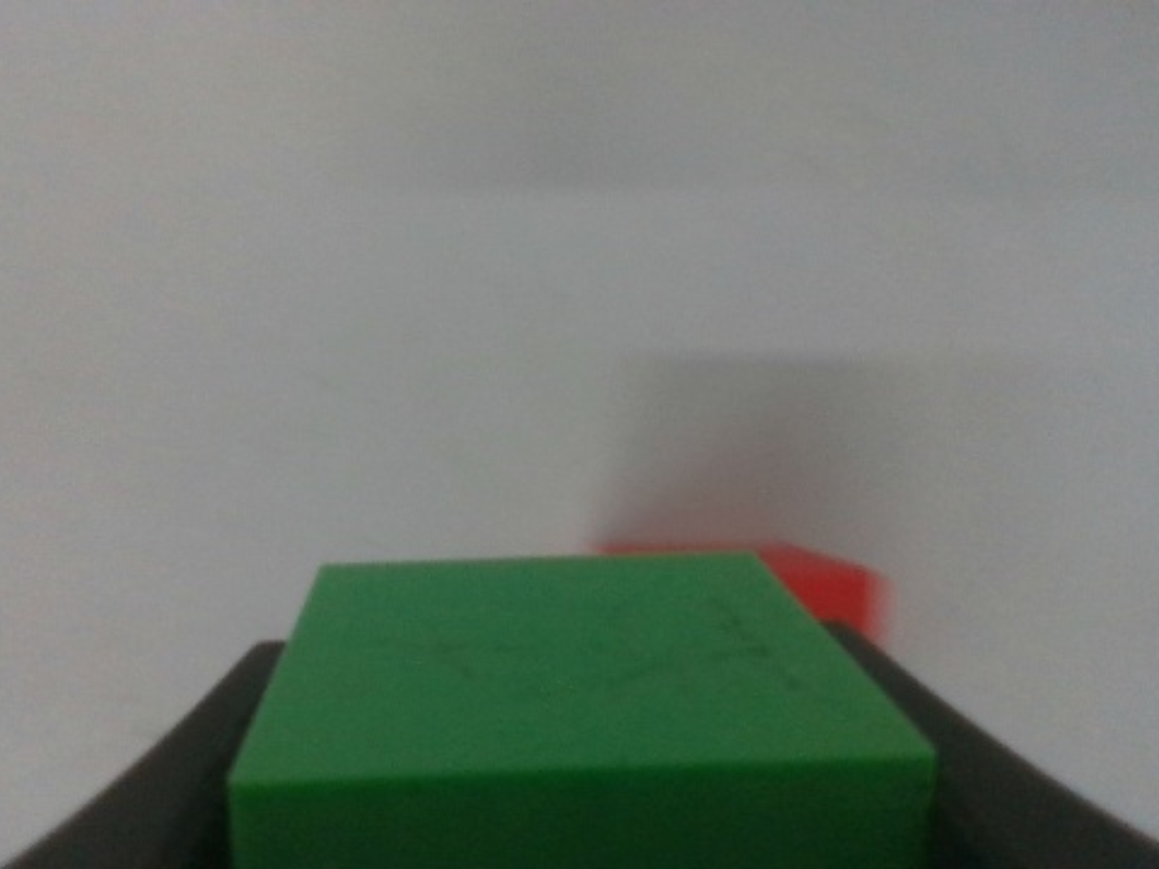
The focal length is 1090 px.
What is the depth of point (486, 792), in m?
0.078
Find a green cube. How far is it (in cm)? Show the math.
Position in the image: (558, 713)
Endpoints: (259, 712), (897, 712)
Apparent size = 897 - 259 = 638 px
Actual size ≈ 5.4 cm
Distance from the camera = focal length * actual size / apparent size = 1090 * 5.4 / 638 = 9.2 cm
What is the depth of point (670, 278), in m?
0.256
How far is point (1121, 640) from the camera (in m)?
0.264
